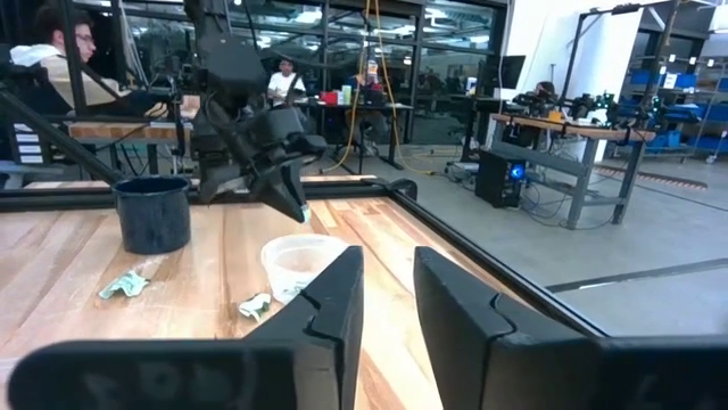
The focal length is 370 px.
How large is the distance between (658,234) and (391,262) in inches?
132.98

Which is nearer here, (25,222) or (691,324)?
(25,222)

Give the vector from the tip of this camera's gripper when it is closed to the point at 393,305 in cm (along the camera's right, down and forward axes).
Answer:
(2.6, 10.1, 32.4)

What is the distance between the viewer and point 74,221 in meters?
0.58

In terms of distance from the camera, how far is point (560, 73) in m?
4.03

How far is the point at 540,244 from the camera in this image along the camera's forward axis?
2.61 m

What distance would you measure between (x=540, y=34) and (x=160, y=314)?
4.60 metres

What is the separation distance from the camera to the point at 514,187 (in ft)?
10.49

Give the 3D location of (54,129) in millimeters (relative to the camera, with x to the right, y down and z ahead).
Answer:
(-499, -120, 599)

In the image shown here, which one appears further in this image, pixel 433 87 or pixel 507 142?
pixel 433 87

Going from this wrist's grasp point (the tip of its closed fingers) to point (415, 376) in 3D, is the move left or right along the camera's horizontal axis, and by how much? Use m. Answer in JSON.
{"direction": "right", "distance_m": 0.038}

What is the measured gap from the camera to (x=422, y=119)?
481.0 centimetres

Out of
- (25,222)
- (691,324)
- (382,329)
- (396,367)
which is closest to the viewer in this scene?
(396,367)

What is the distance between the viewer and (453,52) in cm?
467.9

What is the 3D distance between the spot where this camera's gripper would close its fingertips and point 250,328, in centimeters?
31.5

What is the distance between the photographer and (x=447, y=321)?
0.253 ft

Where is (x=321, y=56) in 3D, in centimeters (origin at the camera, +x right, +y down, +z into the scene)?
(-45.9, -167.1, 423.7)

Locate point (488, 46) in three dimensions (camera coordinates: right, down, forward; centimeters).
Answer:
(162.0, -200.2, 473.1)

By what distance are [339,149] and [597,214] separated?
2489 mm

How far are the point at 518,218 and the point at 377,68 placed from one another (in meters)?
2.18

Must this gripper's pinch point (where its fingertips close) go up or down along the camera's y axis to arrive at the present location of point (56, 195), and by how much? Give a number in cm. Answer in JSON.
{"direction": "up", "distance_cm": 3.2}

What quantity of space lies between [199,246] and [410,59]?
448.4 cm

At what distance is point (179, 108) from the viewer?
56.20 inches

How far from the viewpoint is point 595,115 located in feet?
9.51

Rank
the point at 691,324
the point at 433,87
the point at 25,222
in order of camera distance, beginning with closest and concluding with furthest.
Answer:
the point at 25,222 → the point at 691,324 → the point at 433,87

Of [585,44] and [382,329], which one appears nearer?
[382,329]

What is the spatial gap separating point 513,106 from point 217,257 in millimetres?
3330
